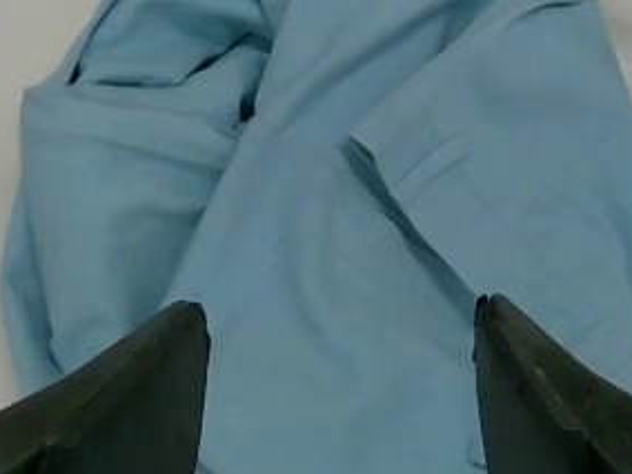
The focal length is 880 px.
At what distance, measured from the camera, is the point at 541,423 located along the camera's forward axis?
0.298ft

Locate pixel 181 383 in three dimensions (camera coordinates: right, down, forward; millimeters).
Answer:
(-19, 21, 127)

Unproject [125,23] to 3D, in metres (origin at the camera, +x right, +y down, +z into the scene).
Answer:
(-0.115, -0.130, 0.537)

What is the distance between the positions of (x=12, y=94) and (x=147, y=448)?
1.787ft

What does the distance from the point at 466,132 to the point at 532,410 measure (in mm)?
407

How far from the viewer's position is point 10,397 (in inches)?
21.15

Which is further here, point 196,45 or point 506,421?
point 196,45

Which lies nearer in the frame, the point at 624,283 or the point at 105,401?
the point at 105,401

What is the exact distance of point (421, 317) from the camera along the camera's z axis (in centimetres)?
48.6

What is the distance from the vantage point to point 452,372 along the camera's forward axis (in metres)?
0.469

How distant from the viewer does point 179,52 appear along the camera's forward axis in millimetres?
547

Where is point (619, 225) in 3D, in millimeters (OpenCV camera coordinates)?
(174, -6, 494)

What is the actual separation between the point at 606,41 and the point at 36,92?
329mm

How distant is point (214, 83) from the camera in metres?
0.526

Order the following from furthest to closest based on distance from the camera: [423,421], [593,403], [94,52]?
[94,52] > [423,421] > [593,403]

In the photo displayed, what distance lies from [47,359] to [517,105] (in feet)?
0.985

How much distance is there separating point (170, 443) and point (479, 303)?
0.188 ft

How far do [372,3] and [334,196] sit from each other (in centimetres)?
11.9

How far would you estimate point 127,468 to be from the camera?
0.101 metres

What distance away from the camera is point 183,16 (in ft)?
1.802

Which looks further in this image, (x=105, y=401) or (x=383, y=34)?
(x=383, y=34)

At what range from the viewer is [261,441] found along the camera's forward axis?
44.8 centimetres

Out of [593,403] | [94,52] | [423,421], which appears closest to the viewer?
[593,403]
